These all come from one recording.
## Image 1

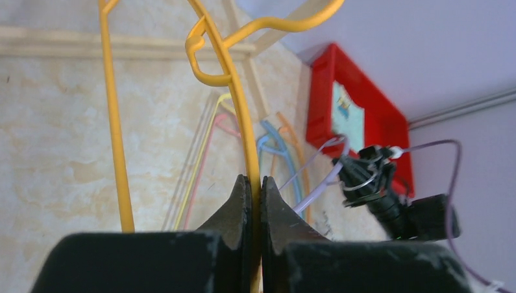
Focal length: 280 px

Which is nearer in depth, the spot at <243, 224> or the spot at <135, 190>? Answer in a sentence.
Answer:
The spot at <243, 224> and the spot at <135, 190> differ in depth, and the closer of them is the spot at <243, 224>.
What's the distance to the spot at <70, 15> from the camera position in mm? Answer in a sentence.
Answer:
Relative to the camera, the spot at <70, 15> sits at a depth of 384 millimeters.
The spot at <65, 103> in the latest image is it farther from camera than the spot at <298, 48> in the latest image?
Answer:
No
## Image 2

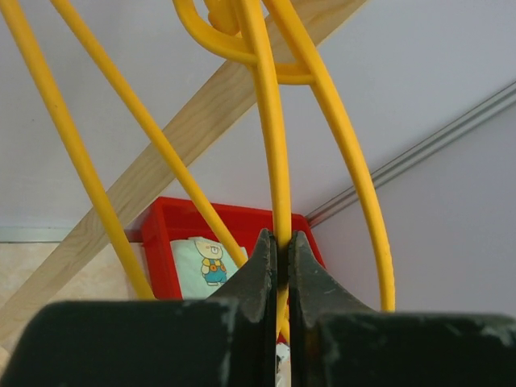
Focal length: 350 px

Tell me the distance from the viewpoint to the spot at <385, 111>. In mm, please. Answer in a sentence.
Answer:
In camera coordinates, the spot at <385, 111> has a depth of 570 millimeters.
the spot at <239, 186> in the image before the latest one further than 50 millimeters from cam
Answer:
Yes
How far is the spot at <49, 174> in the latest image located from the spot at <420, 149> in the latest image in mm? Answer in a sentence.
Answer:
As the crow flies, the spot at <49, 174> in the latest image to the spot at <420, 149> in the latest image is 669 millimeters.
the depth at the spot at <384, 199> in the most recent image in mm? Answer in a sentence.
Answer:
The spot at <384, 199> in the most recent image sits 788 millimeters from the camera.
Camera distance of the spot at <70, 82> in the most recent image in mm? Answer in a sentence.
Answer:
The spot at <70, 82> in the most recent image has a depth from the camera of 345 millimeters.
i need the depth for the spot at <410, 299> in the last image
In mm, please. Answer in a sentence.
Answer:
Relative to the camera, the spot at <410, 299> in the last image sits at a depth of 729 millimeters.
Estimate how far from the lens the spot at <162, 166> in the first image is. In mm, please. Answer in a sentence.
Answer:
The spot at <162, 166> in the first image sits 420 millimeters from the camera.
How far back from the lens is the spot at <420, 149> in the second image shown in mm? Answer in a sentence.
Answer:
The spot at <420, 149> in the second image shown is at a depth of 723 millimeters.
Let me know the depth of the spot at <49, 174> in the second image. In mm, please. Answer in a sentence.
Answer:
The spot at <49, 174> in the second image sits 447 millimeters from the camera.
